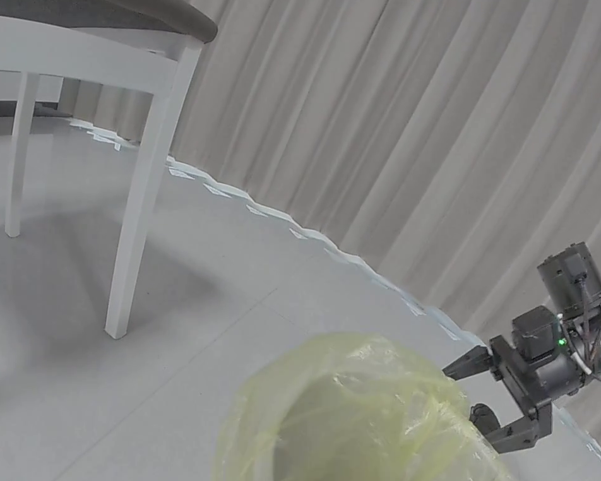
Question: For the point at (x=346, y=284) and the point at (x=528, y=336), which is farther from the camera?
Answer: the point at (x=346, y=284)

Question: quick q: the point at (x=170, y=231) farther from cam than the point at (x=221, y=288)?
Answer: yes

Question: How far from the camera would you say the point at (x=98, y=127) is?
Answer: about 161.5 centimeters

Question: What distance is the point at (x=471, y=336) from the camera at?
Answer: about 127.0 centimeters

